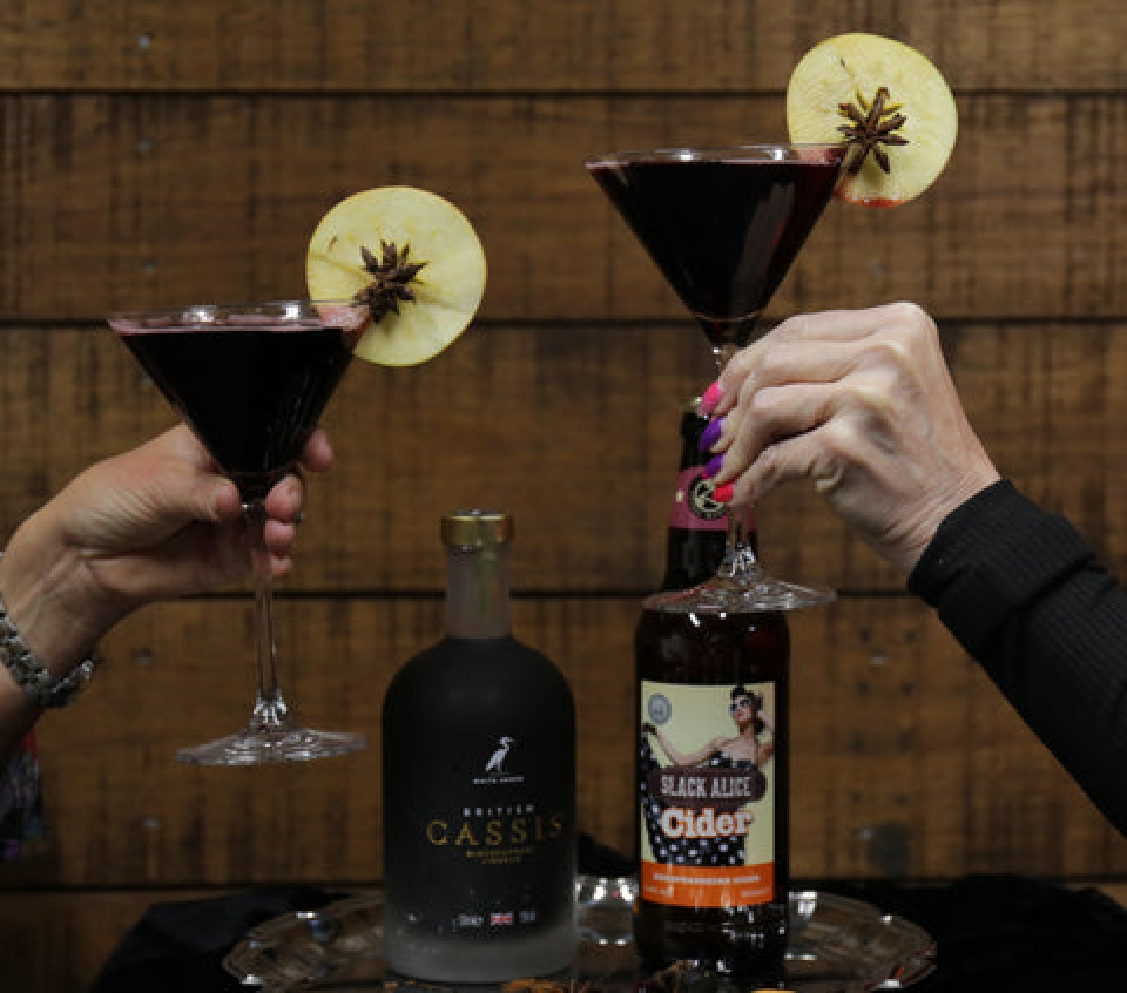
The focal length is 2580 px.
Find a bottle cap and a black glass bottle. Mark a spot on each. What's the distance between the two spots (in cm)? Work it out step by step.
Bottle cap: at (475, 529), depth ≈ 110.5 cm
Black glass bottle: at (477, 785), depth ≈ 109.7 cm
Offset across the image ≈ 10.9 cm
Depth offset = 110.5 − 109.7 = 0.8 cm
Total distance = √(offset across the image² + depth offset²) = √(10.9² + 0.8²) = 10.9 cm
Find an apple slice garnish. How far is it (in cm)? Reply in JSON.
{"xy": [400, 271], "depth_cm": 110.2}
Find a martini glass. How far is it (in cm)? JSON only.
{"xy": [724, 285], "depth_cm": 108.3}
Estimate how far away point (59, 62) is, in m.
1.476
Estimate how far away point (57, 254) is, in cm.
148.4
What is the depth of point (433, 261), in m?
1.106
